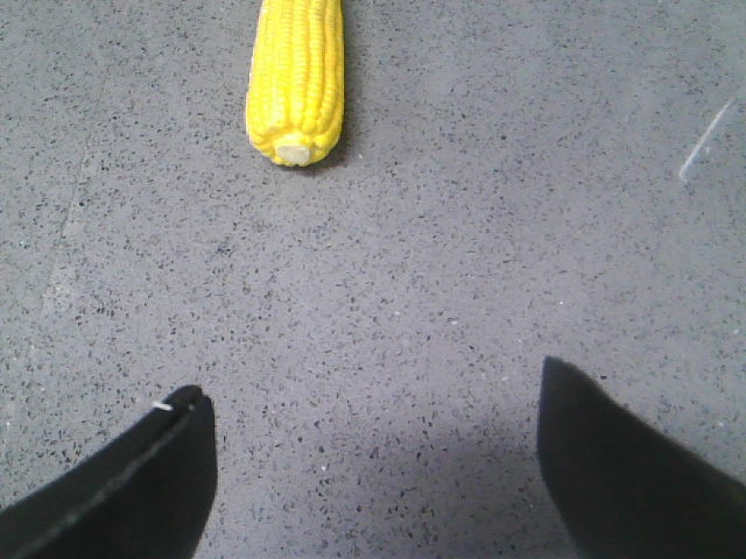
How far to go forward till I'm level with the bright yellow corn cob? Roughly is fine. 8 inches.
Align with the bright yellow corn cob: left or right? Left.
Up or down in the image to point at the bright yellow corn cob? Up.
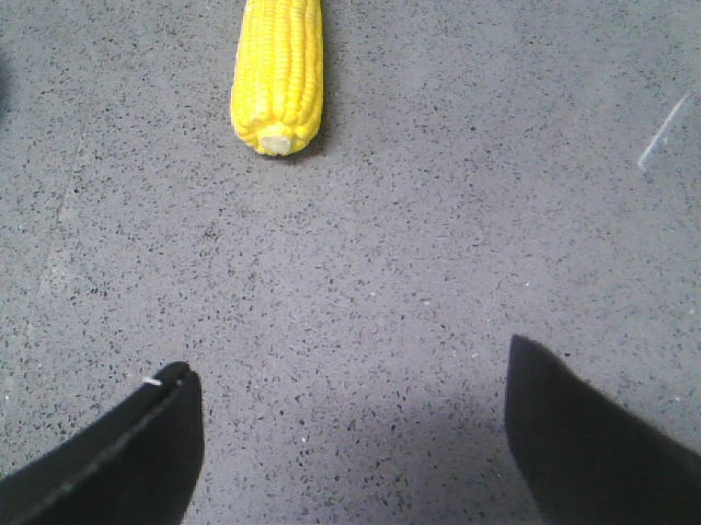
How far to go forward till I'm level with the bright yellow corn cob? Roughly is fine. 8 inches.
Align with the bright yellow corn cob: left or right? Left.
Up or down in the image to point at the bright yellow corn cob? Up.
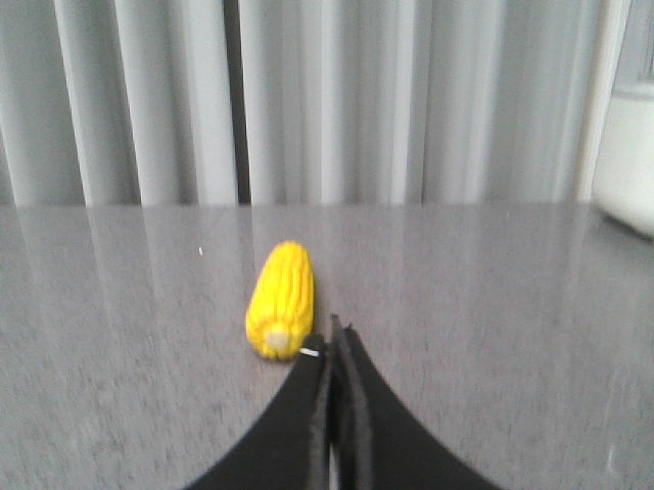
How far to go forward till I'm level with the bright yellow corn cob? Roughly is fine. 9 inches.
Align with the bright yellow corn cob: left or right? Left.
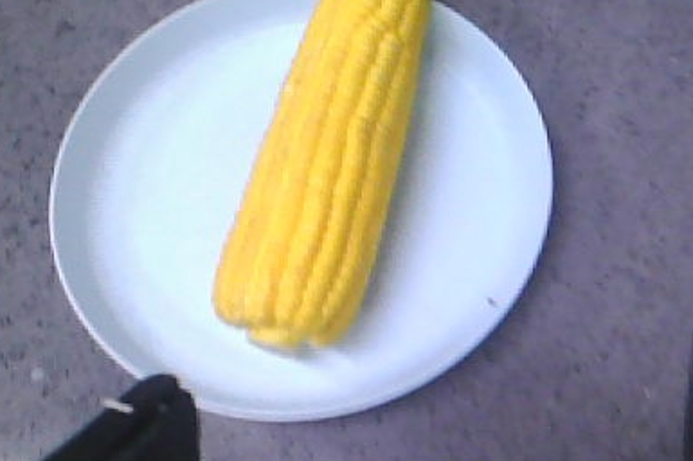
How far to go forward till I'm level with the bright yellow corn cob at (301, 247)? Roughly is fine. 7 inches.
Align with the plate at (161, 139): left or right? Left.
